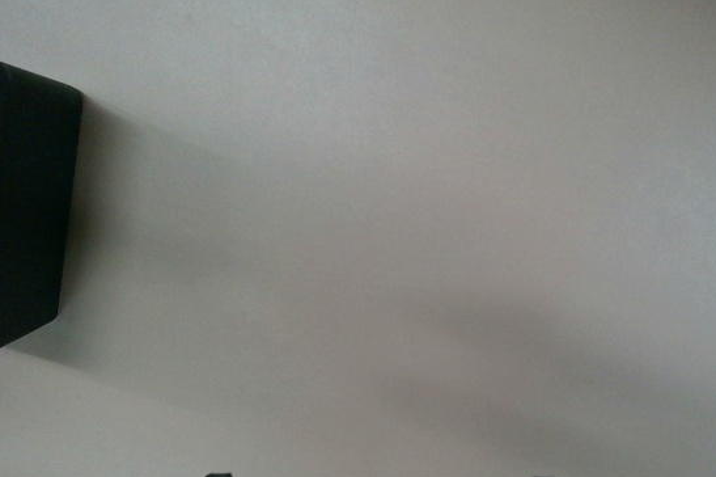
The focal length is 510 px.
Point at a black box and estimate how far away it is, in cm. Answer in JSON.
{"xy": [39, 106], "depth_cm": 39.1}
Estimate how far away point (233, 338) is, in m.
0.49
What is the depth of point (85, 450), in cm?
52.8
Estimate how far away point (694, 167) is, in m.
0.44
